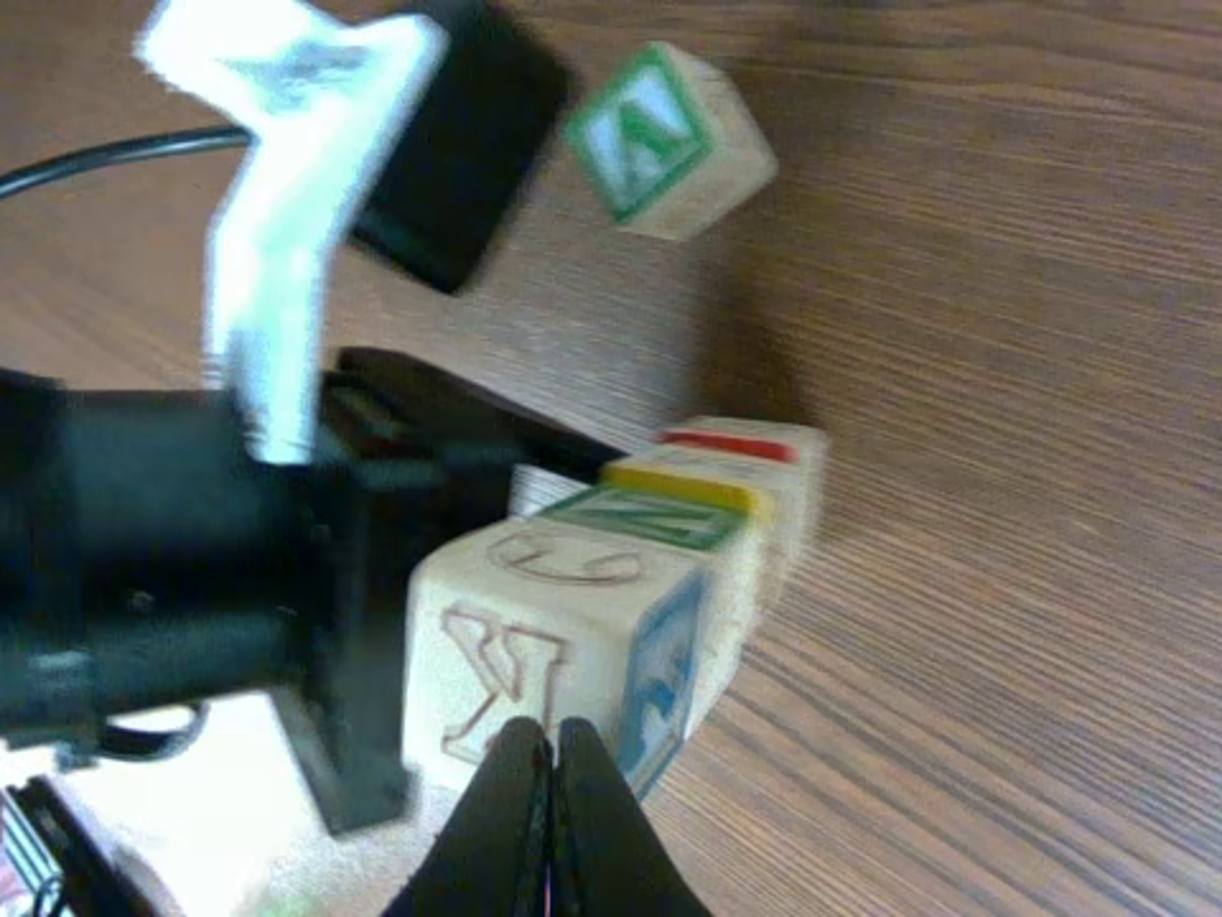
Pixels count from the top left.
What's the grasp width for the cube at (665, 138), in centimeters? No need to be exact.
4 centimeters
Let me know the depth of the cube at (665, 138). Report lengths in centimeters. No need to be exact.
18 centimeters
